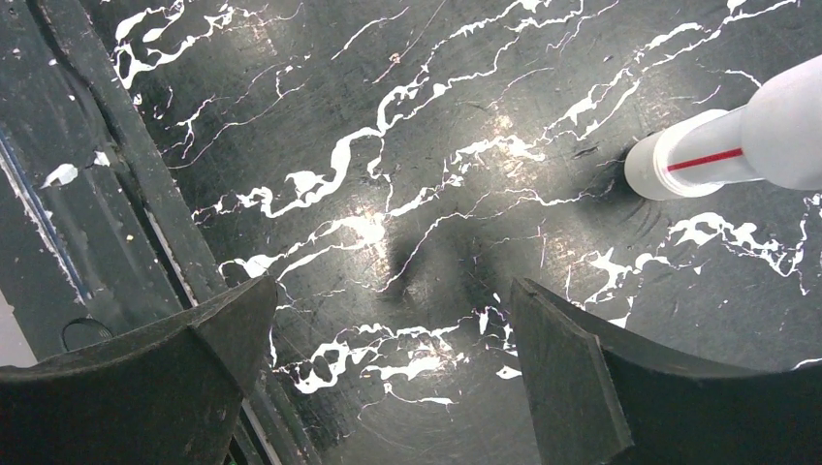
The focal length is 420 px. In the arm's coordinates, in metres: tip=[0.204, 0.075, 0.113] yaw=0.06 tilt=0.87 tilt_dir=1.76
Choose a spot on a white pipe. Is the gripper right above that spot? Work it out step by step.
White pipe: at (754, 142)
Spot straight below the gripper: (421, 264)
Offset right in the picture: about 0.106 m
Offset up in the picture: about 0.044 m
Picture right, in the arm's axes = (cos(yaw), sin(yaw)) = (cos(0.06), sin(0.06)) = (0.998, 0.060)
Picture up, in the arm's axes = (-sin(yaw), cos(yaw)) = (-0.060, 0.998)
Move = offset right * picture right + offset up * picture up = 0.106 * (0.998, 0.060) + 0.044 * (-0.060, 0.998) = (0.103, 0.050) m
Target = tip + move = (0.204, 0.075) + (0.103, 0.050) = (0.307, 0.125) m
Length of the move = sqrt(0.103^2 + 0.050^2) = 0.114 m
Lined up (within 0.02 m)? 0.114 >= 0.02, so no
